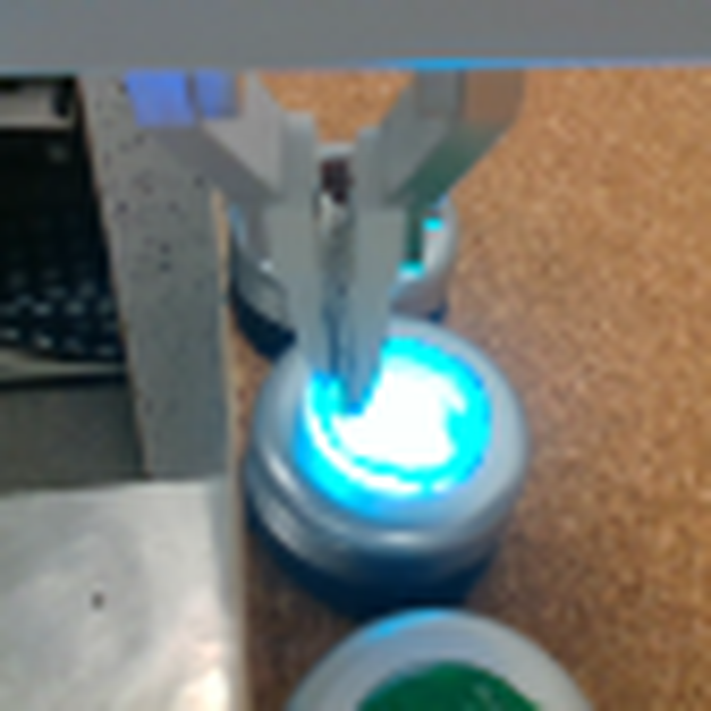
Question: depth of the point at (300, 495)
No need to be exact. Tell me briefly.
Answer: It's about 20 centimeters away.

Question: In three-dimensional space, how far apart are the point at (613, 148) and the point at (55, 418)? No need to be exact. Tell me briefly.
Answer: They're about 139 centimeters apart.

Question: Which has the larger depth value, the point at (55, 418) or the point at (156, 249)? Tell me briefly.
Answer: The point at (55, 418) is the farther one.

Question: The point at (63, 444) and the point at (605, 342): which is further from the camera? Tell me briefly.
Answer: The point at (63, 444) sits farther back.

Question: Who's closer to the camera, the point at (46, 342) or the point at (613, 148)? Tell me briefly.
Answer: the point at (613, 148)

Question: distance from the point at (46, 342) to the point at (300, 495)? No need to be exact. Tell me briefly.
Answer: Straight line: 150 centimeters.

